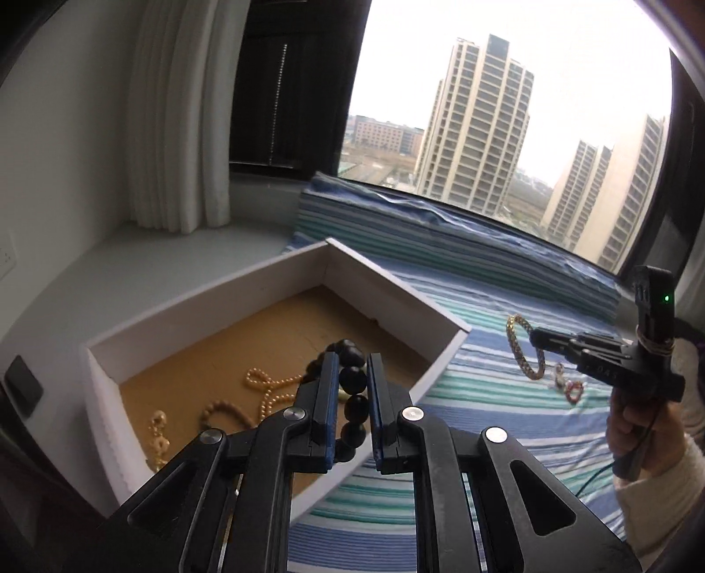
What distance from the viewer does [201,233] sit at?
0.65 metres

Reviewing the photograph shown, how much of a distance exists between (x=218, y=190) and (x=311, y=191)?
0.835 ft

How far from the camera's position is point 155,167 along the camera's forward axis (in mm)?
520

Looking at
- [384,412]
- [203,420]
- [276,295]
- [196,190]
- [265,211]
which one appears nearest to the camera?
[384,412]

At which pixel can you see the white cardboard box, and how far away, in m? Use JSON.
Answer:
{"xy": [388, 291], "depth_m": 0.450}

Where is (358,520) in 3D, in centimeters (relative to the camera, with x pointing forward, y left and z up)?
(23.1, -0.9, -26.2)

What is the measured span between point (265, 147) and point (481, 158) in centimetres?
67.2

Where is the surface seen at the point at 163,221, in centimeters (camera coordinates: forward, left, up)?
(61.3, 52.4, 19.6)

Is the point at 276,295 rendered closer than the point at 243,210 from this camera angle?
Yes

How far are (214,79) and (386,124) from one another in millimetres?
494

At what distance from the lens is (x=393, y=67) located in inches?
22.40

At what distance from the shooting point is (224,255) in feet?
1.94

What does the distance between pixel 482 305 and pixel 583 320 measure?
455mm

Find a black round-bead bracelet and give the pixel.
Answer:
[353, 397]

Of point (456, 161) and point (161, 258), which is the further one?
point (456, 161)

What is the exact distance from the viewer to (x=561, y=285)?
0.67 meters

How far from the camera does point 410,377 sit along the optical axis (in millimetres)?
410

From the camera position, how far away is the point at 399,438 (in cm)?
7.0

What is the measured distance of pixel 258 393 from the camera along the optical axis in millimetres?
341
